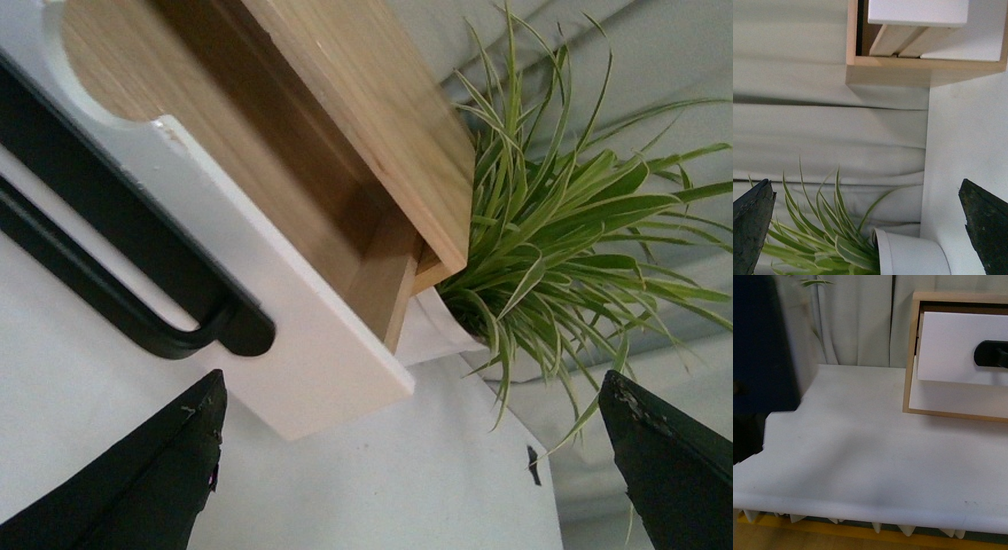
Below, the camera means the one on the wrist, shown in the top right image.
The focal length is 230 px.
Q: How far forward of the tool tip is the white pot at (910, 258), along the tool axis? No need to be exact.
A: 18 centimetres more.
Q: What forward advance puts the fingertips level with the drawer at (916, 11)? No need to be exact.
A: Looks like 12 centimetres.
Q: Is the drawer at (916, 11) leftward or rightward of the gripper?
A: Right, no doubt.
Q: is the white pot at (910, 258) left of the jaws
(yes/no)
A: No.
